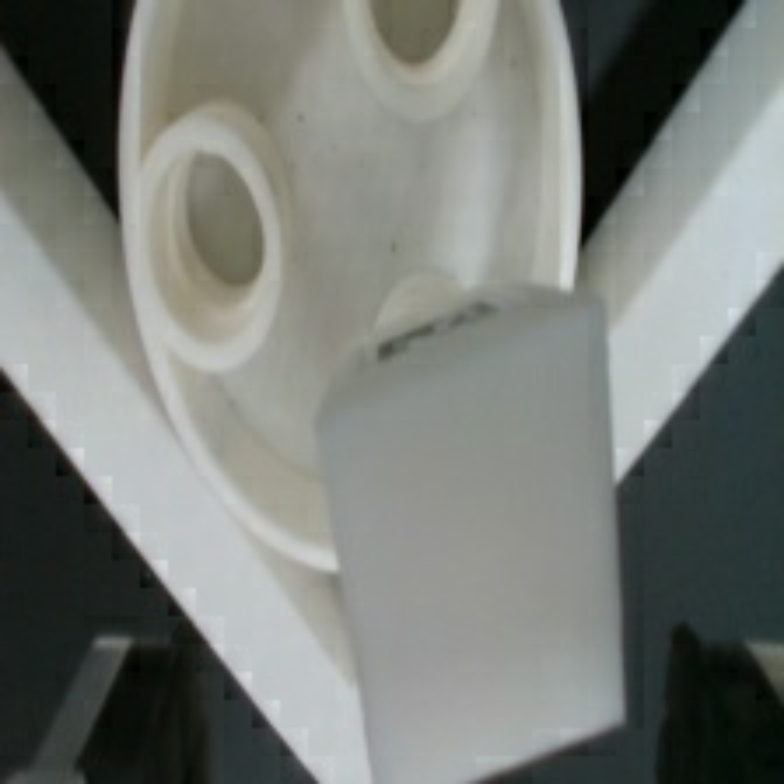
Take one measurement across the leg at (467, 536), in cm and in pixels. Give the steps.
True size: about 3.6 cm
Edge pixels: (336, 544), (612, 528)
Apparent size = sqrt((612 - 336)^2 + (544 - 528)^2) = 276 px
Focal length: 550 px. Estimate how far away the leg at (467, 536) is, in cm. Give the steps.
Distance = focal length * true size / apparent size = 550 * 3.6 / 276 = 7.2 cm
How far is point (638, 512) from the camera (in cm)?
18.0
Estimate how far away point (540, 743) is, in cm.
7.9
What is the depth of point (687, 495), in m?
0.180
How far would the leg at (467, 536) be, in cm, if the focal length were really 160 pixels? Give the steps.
Distance = focal length * true size / apparent size = 160 * 3.6 / 276 = 2.1 cm
